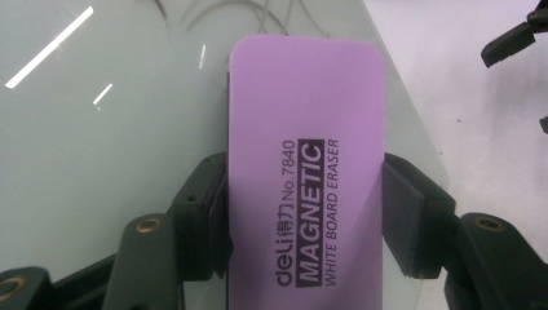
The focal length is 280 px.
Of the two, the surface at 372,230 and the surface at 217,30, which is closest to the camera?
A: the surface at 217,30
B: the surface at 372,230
B
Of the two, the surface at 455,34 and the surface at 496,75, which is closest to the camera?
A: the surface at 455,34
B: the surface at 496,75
B
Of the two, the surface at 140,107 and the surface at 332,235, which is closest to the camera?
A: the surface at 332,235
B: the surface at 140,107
A
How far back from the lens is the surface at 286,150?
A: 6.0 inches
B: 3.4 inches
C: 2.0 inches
B
